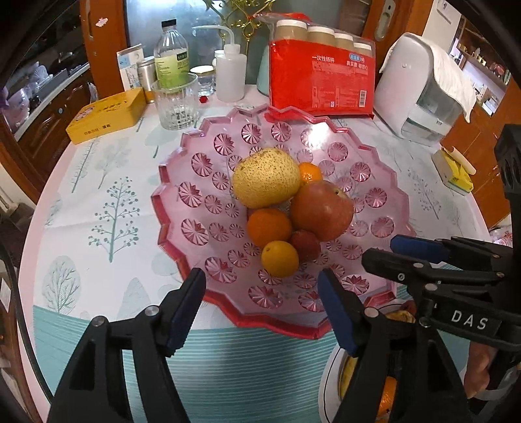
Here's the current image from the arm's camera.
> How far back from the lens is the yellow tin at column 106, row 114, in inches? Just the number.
10.4
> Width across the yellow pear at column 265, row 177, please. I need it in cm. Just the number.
7.2
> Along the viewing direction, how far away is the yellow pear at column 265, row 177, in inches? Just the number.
7.4
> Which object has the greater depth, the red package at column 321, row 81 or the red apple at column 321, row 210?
red package
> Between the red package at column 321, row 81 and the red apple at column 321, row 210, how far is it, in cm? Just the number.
26.6
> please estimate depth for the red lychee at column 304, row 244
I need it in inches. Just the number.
7.3
